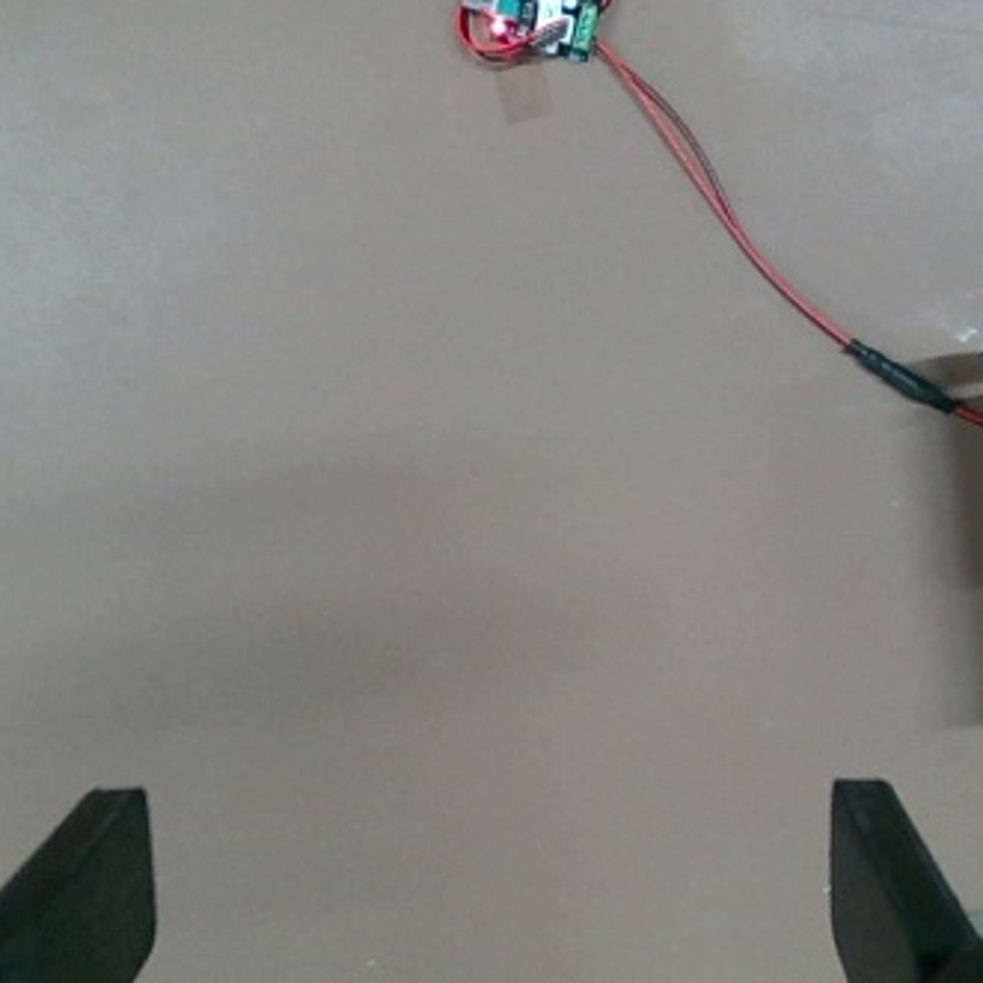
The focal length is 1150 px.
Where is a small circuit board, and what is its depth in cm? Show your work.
Location: (550, 13)
Opposite edges: (494, 4), (595, 27)
Apparent size = √((595 - 494)² + (27 - 4)²) = 104 px
True size ≈ 4.9 cm
Distance = focal length × true size / apparent size = 1150 × 4.9 / 104 = 54.2 cm
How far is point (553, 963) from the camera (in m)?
0.613
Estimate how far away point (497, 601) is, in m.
0.591
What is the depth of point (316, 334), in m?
0.581
